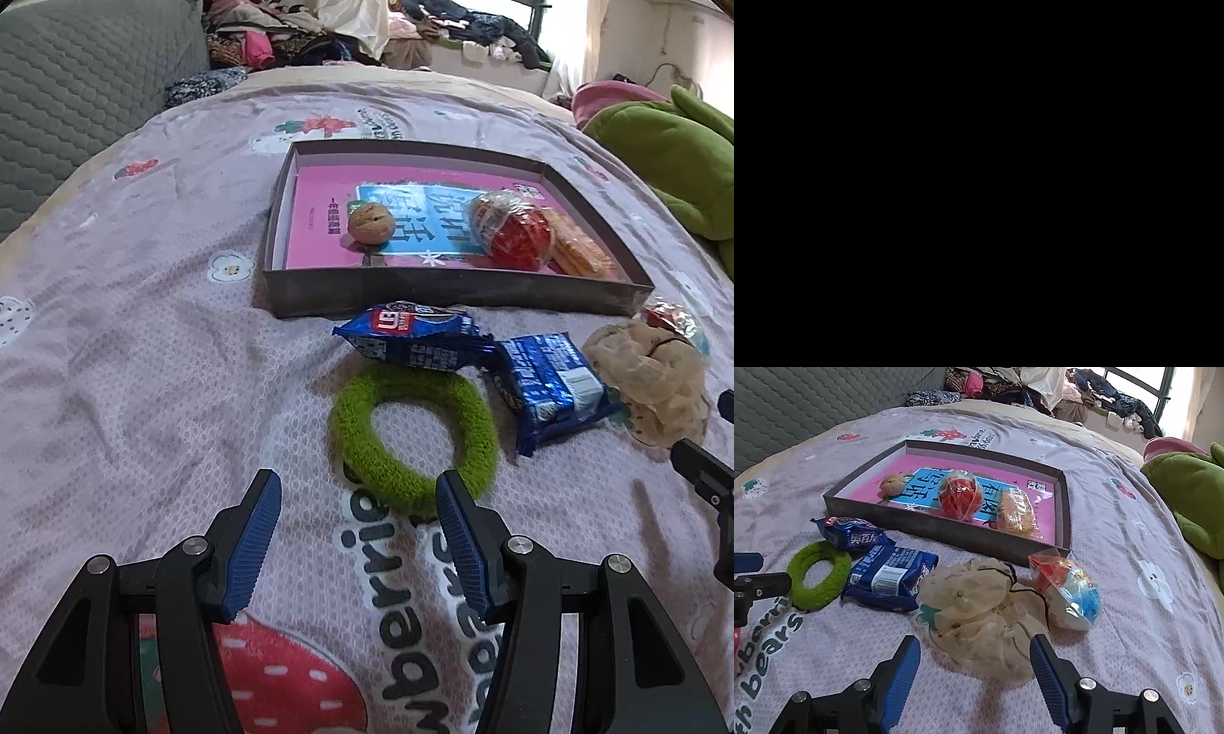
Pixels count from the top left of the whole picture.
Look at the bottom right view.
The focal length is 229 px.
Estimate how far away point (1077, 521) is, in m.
0.305
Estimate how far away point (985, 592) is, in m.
0.131
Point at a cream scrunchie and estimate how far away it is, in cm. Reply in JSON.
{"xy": [979, 613], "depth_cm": 12.5}
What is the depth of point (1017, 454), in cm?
44.9
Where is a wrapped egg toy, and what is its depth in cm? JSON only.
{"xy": [1068, 595], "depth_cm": 16.1}
